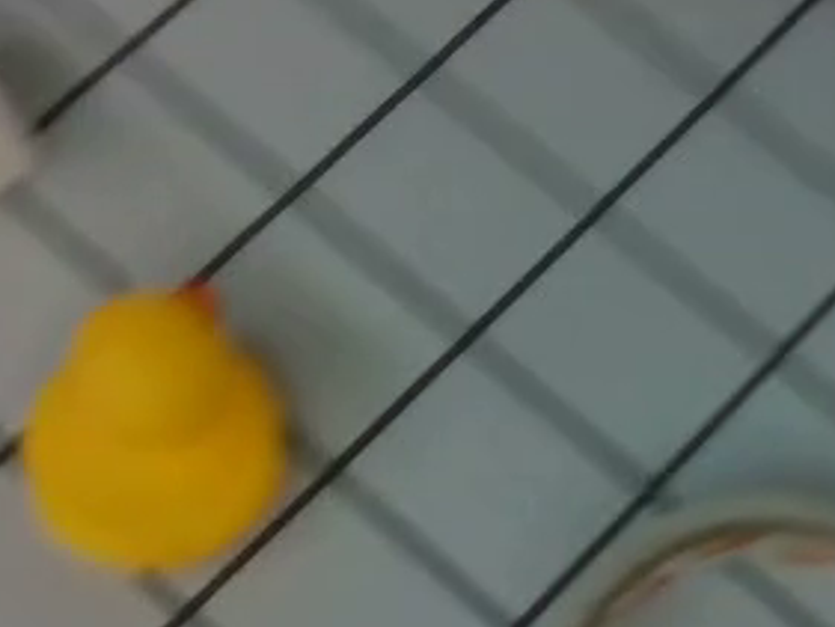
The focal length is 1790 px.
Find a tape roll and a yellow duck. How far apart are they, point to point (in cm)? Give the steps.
Tape roll: at (797, 530), depth ≈ 36.5 cm
Yellow duck: at (156, 432), depth ≈ 33.6 cm
Gap across the image ≈ 12.4 cm
Depth gap = 36.5 − 33.6 = 2.9 cm
Total distance = √(gap across the image² + depth gap²) = √(12.4² + 2.9²) = 12.7 cm
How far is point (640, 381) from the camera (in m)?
0.386
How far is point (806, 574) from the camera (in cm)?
36.4
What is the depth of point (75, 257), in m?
0.392
